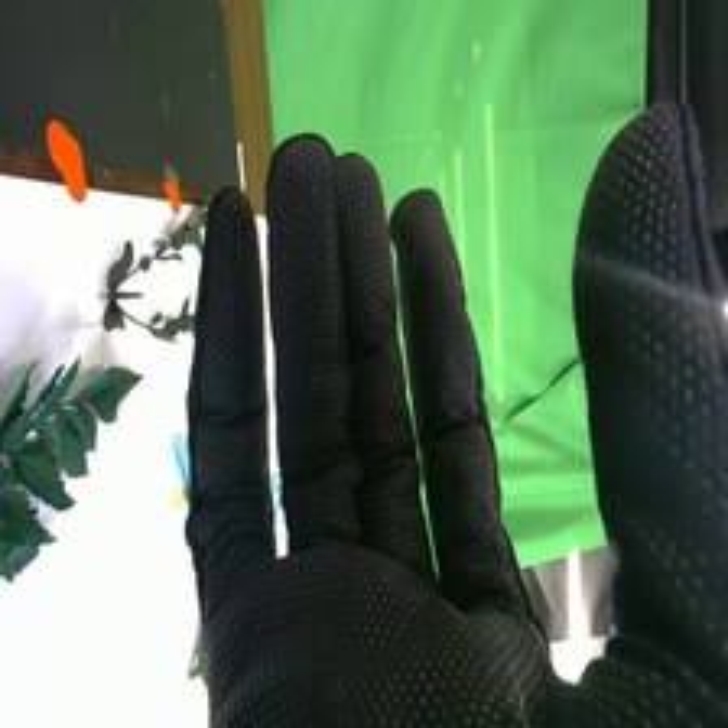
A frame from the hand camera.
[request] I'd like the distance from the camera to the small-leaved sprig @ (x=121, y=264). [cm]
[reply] Approximately 21.2 cm
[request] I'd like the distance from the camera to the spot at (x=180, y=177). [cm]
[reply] Approximately 26.8 cm
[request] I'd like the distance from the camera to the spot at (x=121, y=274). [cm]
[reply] Approximately 21.2 cm
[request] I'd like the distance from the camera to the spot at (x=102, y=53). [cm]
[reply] Approximately 20.5 cm
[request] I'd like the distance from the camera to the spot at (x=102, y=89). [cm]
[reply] Approximately 20.3 cm
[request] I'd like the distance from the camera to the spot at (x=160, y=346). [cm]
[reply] Approximately 24.4 cm
